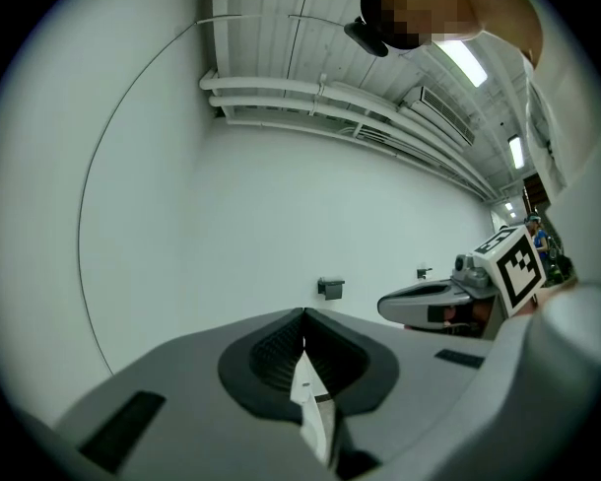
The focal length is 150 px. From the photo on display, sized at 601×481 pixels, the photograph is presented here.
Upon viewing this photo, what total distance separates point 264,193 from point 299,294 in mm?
815

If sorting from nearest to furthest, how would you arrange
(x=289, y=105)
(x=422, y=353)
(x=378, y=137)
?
(x=422, y=353), (x=289, y=105), (x=378, y=137)

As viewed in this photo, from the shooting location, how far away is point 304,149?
128.5 cm

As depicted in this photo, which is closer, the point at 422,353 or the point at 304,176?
the point at 422,353

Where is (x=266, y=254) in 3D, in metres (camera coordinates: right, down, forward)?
(-0.244, 0.103, 1.051)

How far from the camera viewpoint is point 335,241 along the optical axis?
116.3 cm

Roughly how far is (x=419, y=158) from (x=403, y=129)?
65.7 cm

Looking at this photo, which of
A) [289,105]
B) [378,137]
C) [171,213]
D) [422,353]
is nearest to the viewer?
[422,353]

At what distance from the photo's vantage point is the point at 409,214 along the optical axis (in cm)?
138.6

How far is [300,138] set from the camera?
1.305 m

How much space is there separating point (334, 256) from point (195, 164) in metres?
1.419

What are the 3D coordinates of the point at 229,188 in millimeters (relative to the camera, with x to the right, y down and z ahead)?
(-573, -412, 1086)

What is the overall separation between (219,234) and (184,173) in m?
0.550

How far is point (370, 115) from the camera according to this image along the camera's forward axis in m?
1.136

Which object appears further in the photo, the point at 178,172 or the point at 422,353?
the point at 178,172

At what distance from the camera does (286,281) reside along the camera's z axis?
3.420ft

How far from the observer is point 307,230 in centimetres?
114.0

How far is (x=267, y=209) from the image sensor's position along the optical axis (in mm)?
1113

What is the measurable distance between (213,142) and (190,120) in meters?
0.343

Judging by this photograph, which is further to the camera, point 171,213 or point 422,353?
point 171,213

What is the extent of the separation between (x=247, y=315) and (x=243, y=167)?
1.174 m

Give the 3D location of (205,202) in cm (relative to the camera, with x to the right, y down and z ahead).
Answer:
(-74.5, -29.3, 103.1)

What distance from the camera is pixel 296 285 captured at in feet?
3.442
